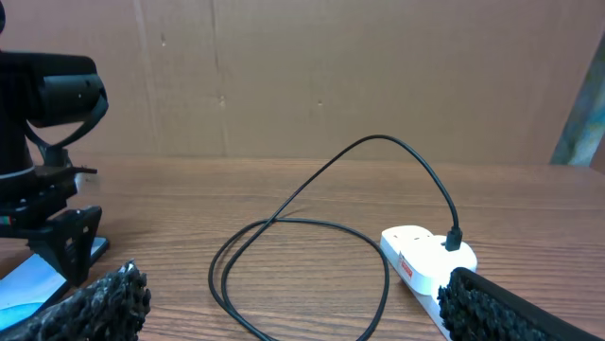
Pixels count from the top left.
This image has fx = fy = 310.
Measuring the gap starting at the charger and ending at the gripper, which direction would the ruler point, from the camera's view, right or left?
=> left
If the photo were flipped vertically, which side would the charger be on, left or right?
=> right
